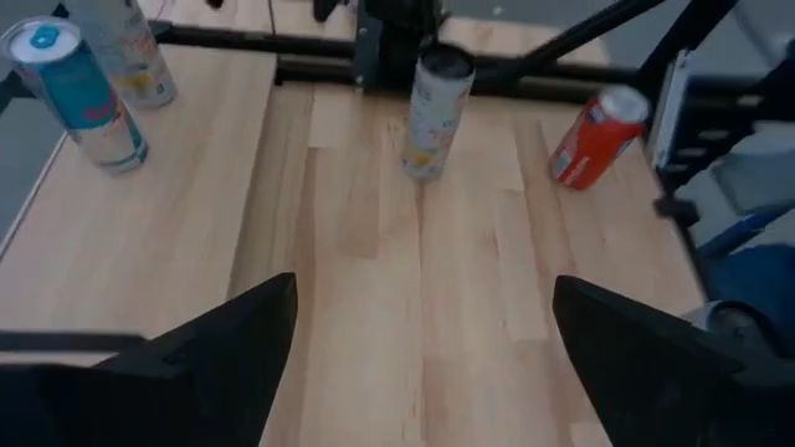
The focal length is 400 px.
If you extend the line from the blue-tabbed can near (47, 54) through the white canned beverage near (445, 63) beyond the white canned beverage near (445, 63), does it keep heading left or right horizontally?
Right.

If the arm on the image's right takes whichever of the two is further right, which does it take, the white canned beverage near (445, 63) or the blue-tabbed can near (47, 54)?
The white canned beverage.

